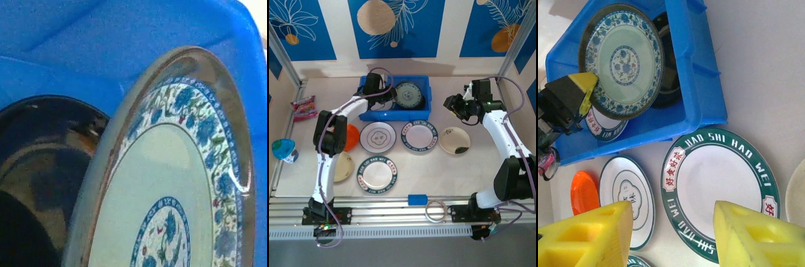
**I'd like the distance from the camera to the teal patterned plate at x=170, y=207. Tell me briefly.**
It's 15.1 centimeters away.

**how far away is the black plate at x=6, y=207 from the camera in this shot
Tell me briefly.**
Roughly 16.8 centimeters from the viewpoint.

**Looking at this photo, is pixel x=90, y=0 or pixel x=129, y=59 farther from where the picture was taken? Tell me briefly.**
Pixel x=129, y=59 is the more distant one.

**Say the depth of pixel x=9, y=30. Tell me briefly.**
Roughly 17.7 centimeters.

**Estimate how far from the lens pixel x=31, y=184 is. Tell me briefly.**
Its depth is about 18.3 centimeters.

